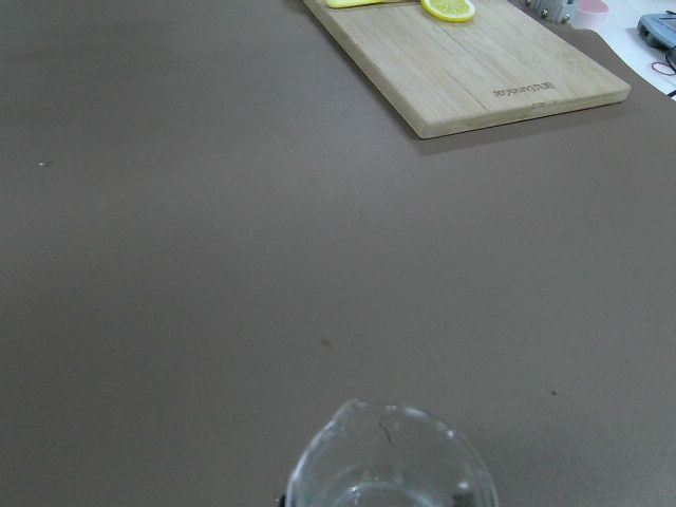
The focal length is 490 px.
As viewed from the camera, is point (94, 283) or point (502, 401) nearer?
point (502, 401)

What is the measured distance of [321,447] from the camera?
17.0 cm

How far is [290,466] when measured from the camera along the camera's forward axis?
0.225 meters

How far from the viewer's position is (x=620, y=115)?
0.470m

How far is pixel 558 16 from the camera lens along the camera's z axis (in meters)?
0.581

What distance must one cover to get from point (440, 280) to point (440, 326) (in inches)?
1.38

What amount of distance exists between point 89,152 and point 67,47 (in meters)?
0.165

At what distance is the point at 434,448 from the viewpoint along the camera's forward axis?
0.159 meters

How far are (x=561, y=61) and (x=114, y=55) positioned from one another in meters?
0.434

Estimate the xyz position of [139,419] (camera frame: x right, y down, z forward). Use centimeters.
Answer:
(-9.5, 8.0, 23.2)

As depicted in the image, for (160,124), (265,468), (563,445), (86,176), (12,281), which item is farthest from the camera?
(160,124)

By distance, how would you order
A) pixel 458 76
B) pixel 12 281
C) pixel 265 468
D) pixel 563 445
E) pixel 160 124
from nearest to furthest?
pixel 265 468 → pixel 563 445 → pixel 12 281 → pixel 160 124 → pixel 458 76

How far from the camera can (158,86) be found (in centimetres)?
42.0

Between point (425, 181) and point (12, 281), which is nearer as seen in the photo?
point (12, 281)

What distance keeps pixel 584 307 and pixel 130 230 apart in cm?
29.0

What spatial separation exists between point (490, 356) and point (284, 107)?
26.8cm

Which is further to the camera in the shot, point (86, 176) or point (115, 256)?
point (86, 176)

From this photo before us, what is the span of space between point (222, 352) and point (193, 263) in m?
0.065

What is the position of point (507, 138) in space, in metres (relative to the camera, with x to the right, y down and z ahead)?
(0.146, -0.098, 0.423)

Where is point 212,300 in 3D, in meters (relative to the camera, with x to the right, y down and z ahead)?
(-0.073, 0.028, 0.280)

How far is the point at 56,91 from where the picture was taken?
39.9cm

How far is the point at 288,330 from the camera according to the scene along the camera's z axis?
0.896ft

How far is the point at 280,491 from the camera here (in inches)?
8.55
